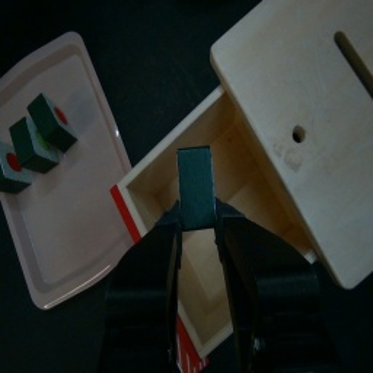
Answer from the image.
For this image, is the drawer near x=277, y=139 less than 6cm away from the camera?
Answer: nope
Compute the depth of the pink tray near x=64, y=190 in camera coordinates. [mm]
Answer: It's roughly 265mm from the lens.
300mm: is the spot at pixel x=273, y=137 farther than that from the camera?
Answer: nope
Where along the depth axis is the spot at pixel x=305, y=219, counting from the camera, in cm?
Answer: Around 14.2cm.
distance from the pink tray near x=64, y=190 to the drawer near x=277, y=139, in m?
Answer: About 0.234m.
